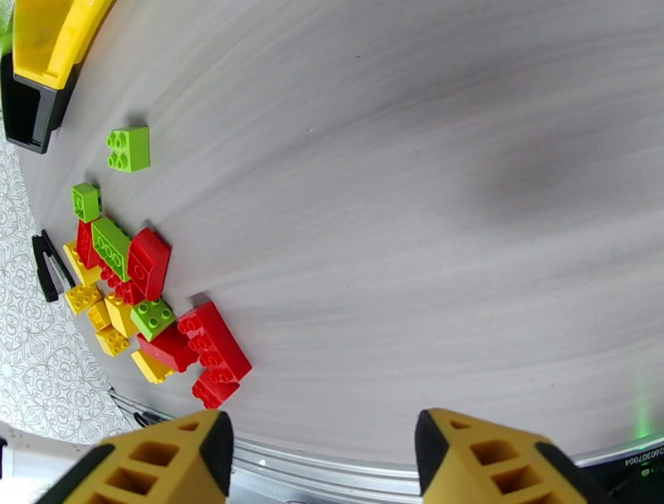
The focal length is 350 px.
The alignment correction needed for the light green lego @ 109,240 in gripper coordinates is 8.0 inches to the left and 1.0 inches down.
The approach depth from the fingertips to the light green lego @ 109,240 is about 7.4 inches.
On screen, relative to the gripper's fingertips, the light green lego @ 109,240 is higher.
